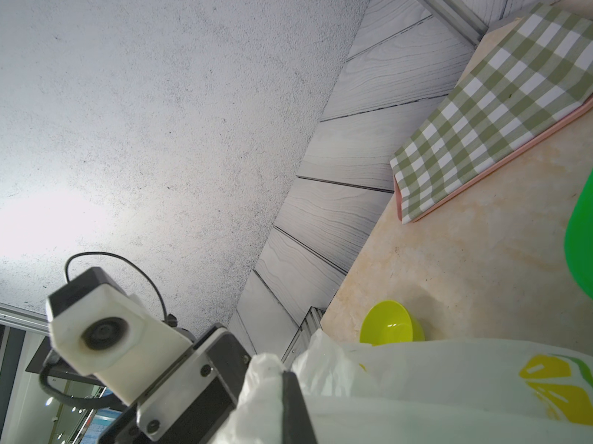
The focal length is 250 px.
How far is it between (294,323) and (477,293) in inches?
19.50

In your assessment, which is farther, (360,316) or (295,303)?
(295,303)

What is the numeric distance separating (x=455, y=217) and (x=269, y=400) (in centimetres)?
43.9

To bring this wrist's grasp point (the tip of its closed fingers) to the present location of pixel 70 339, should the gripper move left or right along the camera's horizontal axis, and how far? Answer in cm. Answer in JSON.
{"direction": "left", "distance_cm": 10.5}

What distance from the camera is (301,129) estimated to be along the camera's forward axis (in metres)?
0.595

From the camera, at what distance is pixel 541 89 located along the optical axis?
0.372 metres

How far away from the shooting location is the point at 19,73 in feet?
1.529

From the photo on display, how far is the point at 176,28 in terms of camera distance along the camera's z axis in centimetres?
50.1

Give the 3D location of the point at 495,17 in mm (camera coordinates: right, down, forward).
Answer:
(391, -375, 539)

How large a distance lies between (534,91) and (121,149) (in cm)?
72.9

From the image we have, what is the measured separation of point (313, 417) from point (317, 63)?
0.619 m

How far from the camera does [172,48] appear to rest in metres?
0.508

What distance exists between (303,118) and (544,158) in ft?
1.367

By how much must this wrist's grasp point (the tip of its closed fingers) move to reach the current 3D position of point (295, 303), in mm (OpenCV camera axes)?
(1, 166, 613)

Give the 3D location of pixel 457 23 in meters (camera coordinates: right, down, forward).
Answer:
(0.334, -0.386, 0.564)

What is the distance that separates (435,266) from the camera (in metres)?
0.415

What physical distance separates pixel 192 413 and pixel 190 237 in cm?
50.7

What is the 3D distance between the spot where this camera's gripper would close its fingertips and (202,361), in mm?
95

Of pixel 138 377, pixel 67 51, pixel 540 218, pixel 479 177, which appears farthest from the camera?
pixel 67 51

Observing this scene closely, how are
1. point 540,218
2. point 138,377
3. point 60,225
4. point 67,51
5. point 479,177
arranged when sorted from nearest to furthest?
point 138,377 < point 540,218 < point 479,177 < point 67,51 < point 60,225

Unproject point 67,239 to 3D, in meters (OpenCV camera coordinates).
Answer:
(-0.534, 0.037, 0.547)

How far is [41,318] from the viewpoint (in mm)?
568

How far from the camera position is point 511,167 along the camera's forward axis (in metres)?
0.373

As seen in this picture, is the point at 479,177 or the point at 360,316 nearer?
the point at 479,177

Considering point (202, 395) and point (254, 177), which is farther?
point (254, 177)

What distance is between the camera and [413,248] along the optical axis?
1.546 feet

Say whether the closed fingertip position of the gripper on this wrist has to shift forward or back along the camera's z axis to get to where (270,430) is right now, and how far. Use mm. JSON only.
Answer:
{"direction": "back", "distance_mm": 29}
